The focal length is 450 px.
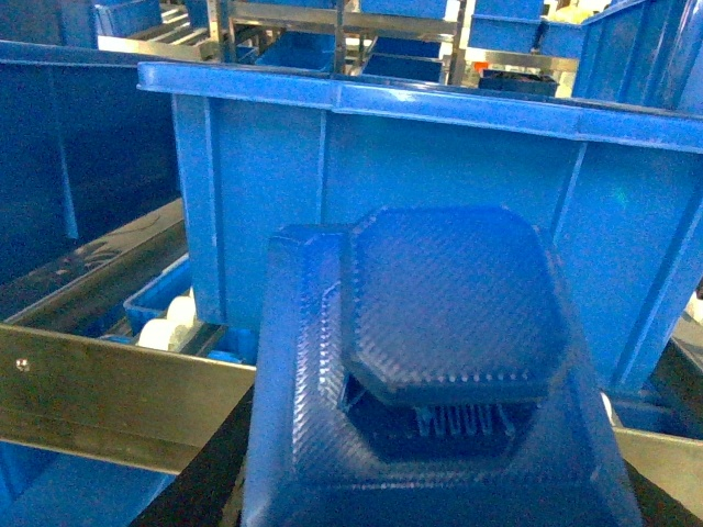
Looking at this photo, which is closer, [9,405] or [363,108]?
[363,108]

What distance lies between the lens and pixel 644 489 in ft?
0.223

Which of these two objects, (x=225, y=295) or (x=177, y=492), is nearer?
(x=177, y=492)

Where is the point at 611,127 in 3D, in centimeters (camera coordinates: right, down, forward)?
(12.0, -7.1, 21.5)

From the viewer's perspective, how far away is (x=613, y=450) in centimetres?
6.2

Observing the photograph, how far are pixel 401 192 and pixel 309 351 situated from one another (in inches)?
8.00

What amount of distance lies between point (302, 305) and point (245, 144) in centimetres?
21.5

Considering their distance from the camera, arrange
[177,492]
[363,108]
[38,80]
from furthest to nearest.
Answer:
[38,80] > [363,108] > [177,492]

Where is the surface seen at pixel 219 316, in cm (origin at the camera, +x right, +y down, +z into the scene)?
(-10.0, 2.9, 30.7)

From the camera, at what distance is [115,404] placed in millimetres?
269

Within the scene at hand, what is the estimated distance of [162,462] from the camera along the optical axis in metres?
0.282

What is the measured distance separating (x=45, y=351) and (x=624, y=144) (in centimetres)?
33.3

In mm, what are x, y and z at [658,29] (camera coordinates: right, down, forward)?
(414, -346, 624)

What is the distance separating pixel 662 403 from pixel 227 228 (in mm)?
308

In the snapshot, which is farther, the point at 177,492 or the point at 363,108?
the point at 363,108

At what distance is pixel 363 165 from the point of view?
9.86 inches

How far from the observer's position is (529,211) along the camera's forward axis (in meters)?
0.252

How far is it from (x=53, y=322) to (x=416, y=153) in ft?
0.822

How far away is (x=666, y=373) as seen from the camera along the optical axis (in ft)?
1.006

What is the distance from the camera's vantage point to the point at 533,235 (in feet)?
0.222

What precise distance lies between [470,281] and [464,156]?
194mm

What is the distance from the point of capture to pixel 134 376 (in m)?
0.256

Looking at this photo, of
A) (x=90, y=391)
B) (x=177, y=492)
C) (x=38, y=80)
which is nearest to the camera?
(x=177, y=492)
